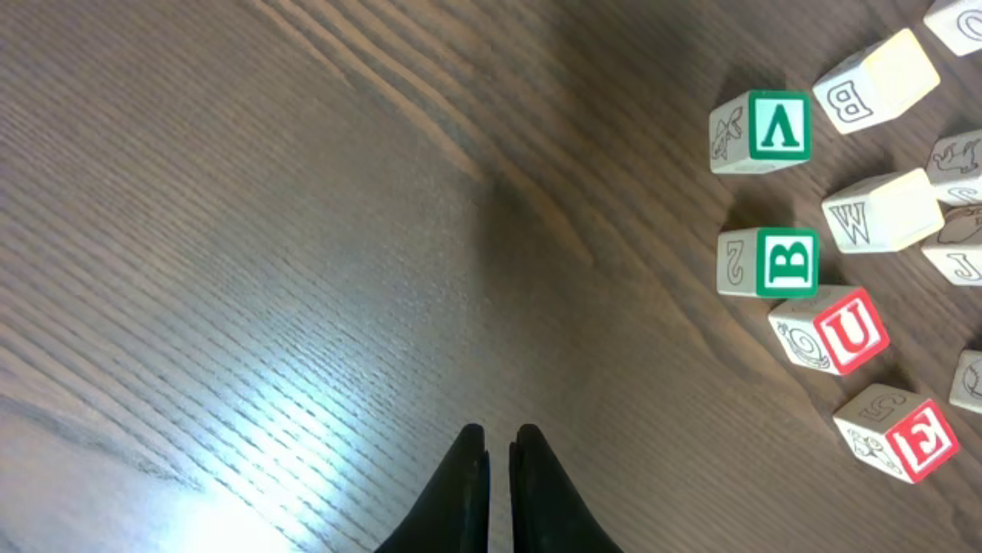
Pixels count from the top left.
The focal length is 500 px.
> Is the wooden letter block at pixel (892, 423) narrow enough to fit between gripper fingers that open to 2.3 cm? Return a boolean.
false
> what's the camera-frame offset from the wooden letter block at pixel (892, 423) to the green-framed wooden cube at pixel (761, 122) (left/right, up/down, forward/back)?
left 6.8 cm, up 13.5 cm and back 1.3 cm
